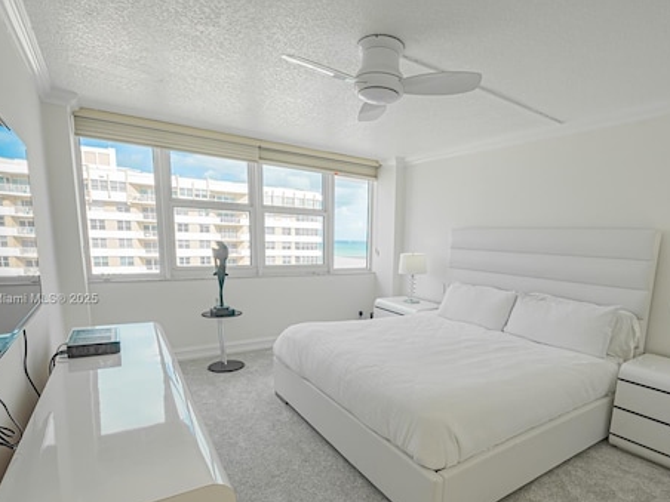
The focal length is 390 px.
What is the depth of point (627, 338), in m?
2.73
